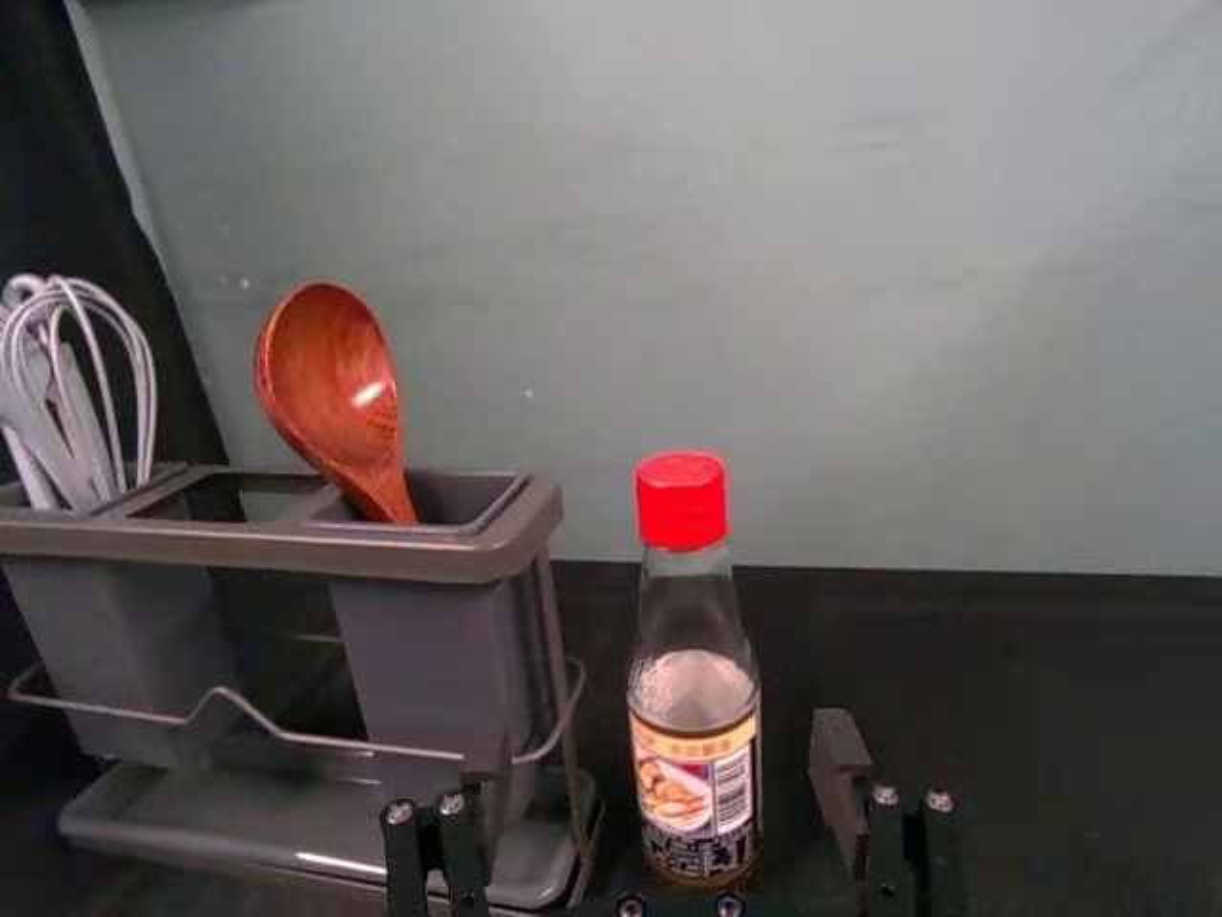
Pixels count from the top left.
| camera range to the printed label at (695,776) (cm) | 25 |
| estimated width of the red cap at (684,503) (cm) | 3 |
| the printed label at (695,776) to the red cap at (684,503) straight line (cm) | 10 |
